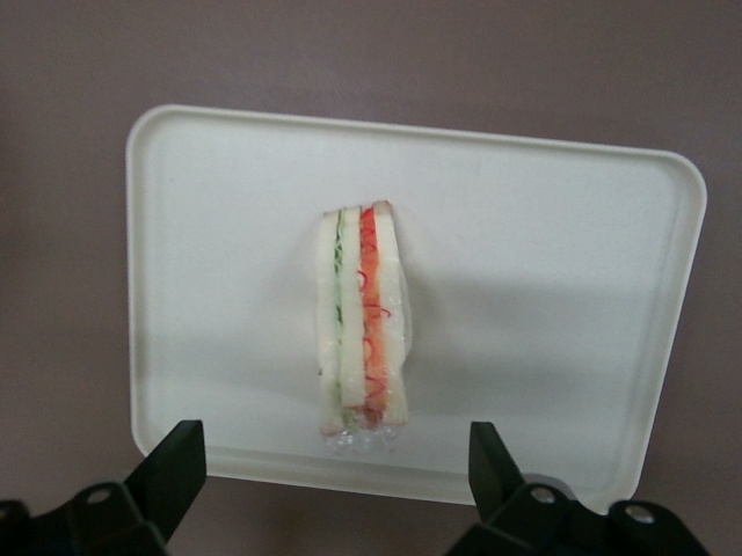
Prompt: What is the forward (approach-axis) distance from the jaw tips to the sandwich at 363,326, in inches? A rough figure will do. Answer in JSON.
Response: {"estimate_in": 4}

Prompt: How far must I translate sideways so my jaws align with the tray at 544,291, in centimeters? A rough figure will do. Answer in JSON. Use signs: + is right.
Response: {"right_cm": 13}

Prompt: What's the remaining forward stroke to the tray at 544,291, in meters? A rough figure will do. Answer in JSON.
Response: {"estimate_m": 0.16}

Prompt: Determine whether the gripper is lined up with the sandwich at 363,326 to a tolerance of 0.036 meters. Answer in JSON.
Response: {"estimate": true}

